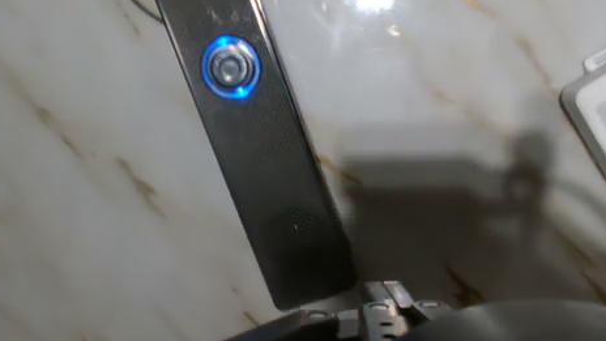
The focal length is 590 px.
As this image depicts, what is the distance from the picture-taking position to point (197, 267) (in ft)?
1.487

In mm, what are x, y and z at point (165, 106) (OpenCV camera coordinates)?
(-101, -47, 431)

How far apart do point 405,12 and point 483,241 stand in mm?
170

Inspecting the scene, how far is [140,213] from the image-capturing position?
450 millimetres

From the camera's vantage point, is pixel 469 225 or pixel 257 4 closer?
pixel 257 4

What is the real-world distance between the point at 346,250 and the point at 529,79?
169mm

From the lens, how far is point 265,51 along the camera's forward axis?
36.1 centimetres

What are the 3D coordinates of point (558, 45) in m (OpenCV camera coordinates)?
(0.168, -0.083, 0.396)

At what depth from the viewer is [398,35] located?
0.406 m

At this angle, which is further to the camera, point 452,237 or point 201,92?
point 452,237

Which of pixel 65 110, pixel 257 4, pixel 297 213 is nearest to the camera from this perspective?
pixel 257 4

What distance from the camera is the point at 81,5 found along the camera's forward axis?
0.422 meters

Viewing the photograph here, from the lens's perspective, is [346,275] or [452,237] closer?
[346,275]

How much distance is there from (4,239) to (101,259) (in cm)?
8.0

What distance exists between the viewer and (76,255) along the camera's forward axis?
46.2cm

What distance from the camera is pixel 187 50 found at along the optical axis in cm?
36.3

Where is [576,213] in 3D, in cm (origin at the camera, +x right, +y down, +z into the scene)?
(18.9, 3.0, 41.6)

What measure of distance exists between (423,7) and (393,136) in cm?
9.0

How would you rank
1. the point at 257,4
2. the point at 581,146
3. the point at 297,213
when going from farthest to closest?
the point at 581,146, the point at 297,213, the point at 257,4

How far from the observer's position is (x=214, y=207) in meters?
0.443

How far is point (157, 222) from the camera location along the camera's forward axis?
1.476ft

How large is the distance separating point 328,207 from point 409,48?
0.124m

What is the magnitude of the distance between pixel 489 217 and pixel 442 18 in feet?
0.467
